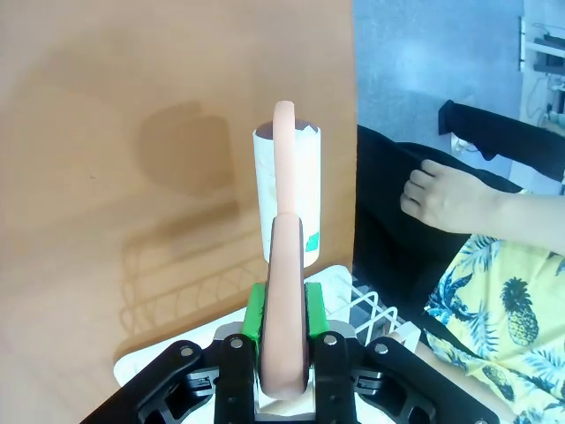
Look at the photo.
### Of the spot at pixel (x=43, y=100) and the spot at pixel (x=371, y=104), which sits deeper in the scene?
The spot at pixel (x=371, y=104).

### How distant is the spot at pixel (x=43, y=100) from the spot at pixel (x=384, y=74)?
4.8 feet.

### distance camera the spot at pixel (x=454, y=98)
5.5 feet.

